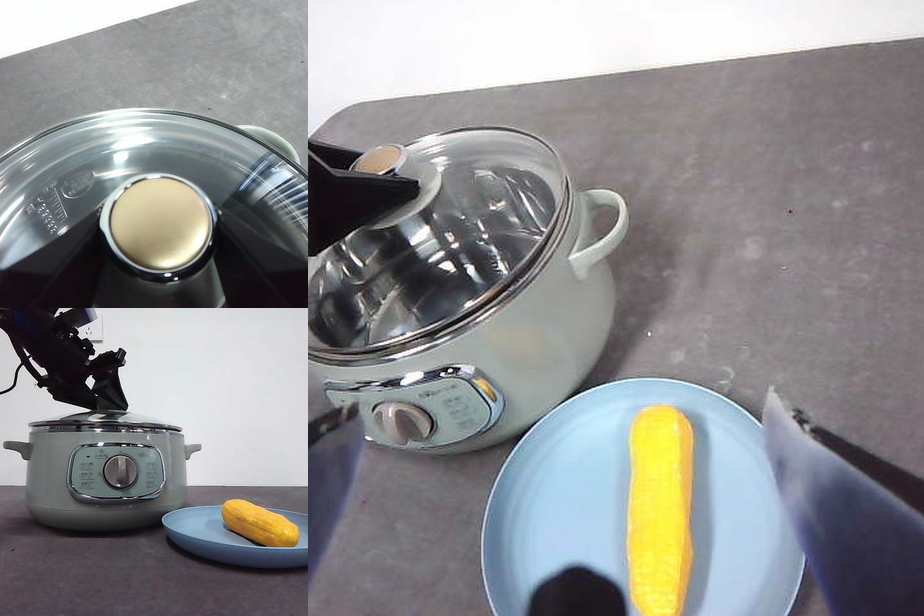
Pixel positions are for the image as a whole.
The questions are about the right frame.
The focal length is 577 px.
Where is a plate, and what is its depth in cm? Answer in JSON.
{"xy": [545, 512], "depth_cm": 39.7}
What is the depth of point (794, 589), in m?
0.311
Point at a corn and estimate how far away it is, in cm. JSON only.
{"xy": [657, 507], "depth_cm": 34.2}
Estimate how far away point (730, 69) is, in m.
0.724
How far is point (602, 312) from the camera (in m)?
0.434
